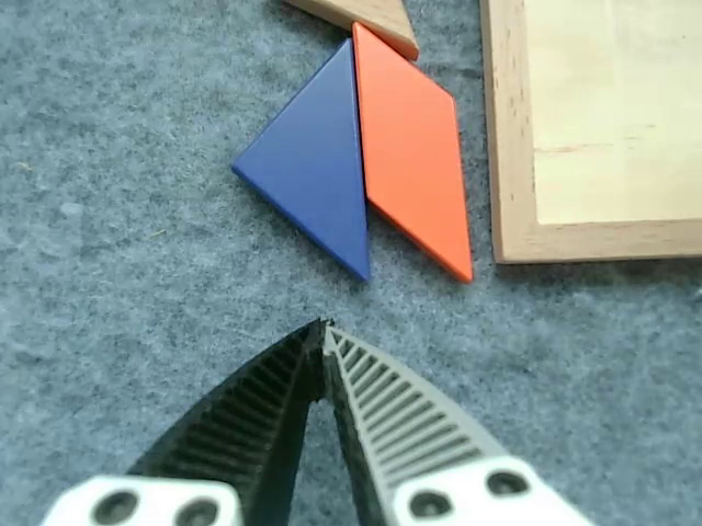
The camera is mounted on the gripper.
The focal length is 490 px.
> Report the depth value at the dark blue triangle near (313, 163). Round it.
around 13cm
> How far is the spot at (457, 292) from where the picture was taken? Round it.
around 13cm
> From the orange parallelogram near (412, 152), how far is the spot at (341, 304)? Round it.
around 4cm
